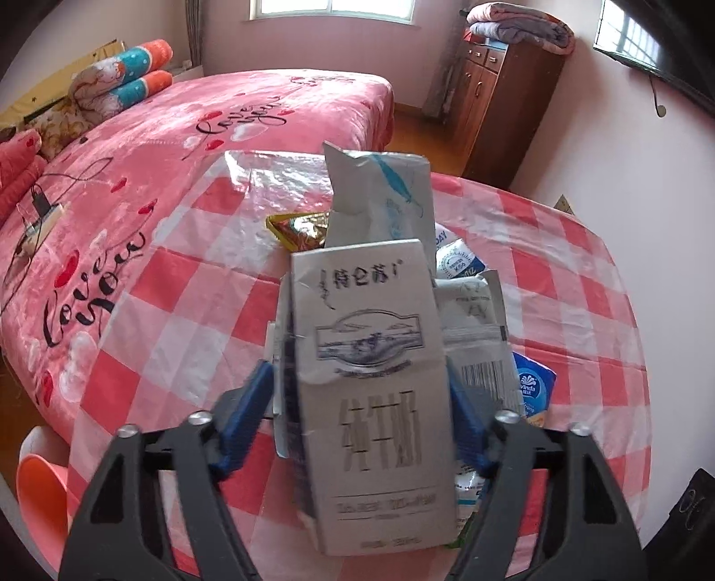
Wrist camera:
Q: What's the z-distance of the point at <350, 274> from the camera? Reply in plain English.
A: Somewhere near 10.2cm.
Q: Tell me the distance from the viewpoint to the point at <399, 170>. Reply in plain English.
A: The point at <399, 170> sits about 17.7cm away.
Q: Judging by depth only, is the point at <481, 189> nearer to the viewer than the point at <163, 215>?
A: yep
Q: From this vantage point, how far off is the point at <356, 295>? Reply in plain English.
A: The camera is 10.0cm from the point at <356, 295>.
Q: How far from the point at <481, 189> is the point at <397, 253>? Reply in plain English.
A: Roughly 27.1cm in a straight line.
